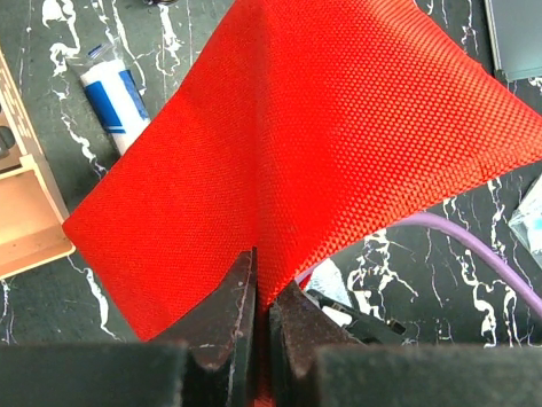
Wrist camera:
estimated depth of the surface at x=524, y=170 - 0.520 m
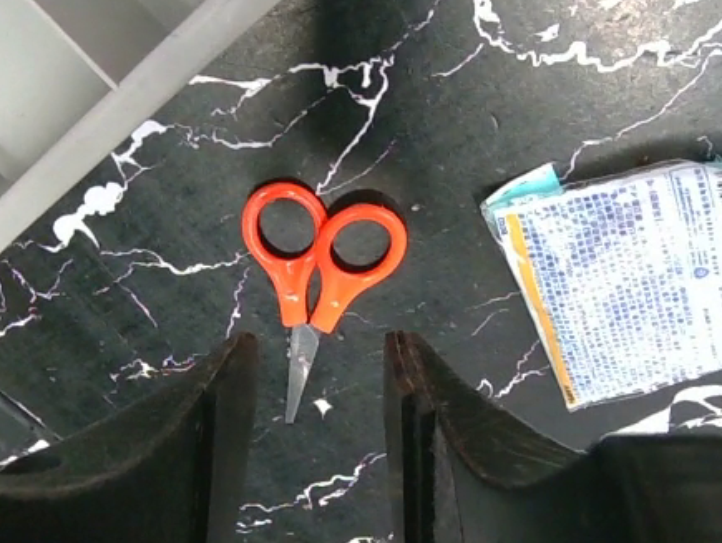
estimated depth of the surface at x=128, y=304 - 0.202 m
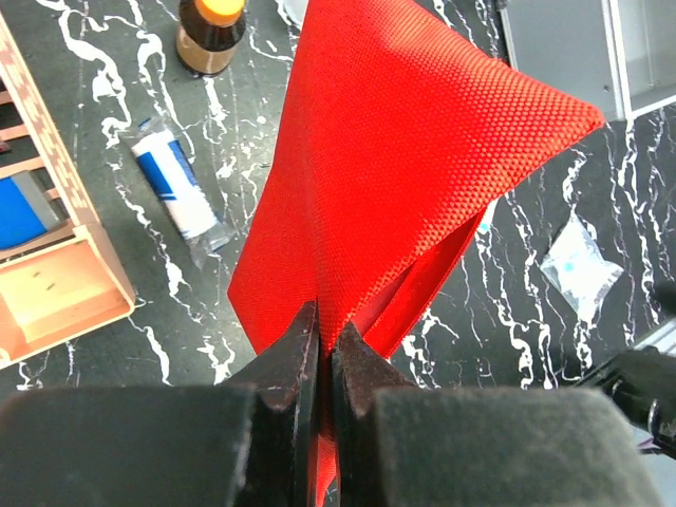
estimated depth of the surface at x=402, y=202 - 0.104 m
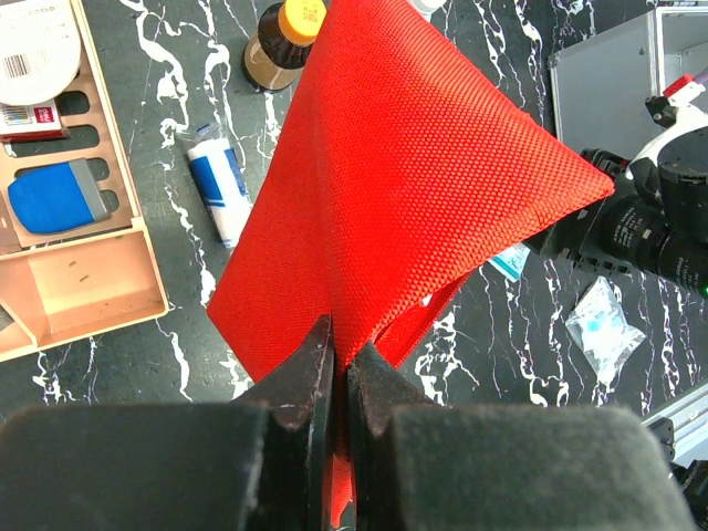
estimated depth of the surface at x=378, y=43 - 0.138 m
